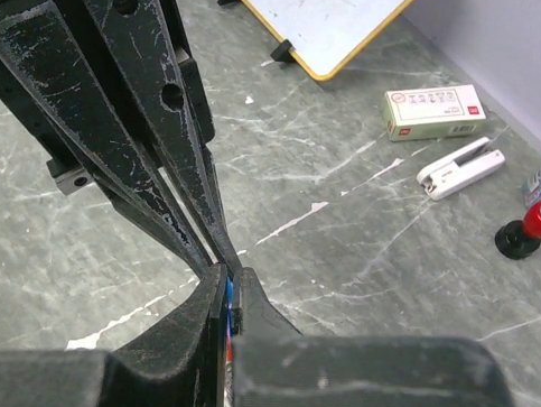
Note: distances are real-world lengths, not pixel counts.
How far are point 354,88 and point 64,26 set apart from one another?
522 mm

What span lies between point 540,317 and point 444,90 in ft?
0.94

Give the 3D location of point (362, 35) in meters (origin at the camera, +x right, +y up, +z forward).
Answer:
(0.114, 0.209, 0.561)

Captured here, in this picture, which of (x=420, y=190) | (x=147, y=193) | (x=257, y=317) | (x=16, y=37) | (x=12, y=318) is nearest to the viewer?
(x=257, y=317)

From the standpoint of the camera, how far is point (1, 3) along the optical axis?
12.5cm

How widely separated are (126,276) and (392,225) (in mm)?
304

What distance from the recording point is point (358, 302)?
18.38 inches

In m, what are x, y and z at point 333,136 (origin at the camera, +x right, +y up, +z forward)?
(0.079, 0.085, 0.569)

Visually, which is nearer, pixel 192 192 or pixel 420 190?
pixel 192 192

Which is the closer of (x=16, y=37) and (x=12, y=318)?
(x=16, y=37)

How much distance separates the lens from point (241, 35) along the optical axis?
2.128 ft

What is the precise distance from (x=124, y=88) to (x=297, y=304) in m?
0.35

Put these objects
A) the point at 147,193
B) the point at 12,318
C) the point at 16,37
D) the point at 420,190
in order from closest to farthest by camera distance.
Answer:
1. the point at 16,37
2. the point at 147,193
3. the point at 12,318
4. the point at 420,190

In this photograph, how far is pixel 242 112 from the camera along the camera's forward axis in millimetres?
580

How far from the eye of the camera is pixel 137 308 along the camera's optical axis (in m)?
0.45

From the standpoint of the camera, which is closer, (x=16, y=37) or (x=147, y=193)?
(x=16, y=37)

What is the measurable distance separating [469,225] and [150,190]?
454mm

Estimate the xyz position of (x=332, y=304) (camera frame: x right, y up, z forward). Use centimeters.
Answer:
(6.5, -10.6, 46.4)

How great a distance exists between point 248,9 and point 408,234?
1.367 feet

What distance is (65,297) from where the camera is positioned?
0.45 metres

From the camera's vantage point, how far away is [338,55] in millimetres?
571

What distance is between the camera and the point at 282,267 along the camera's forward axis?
0.48 meters

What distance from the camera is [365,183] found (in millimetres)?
537
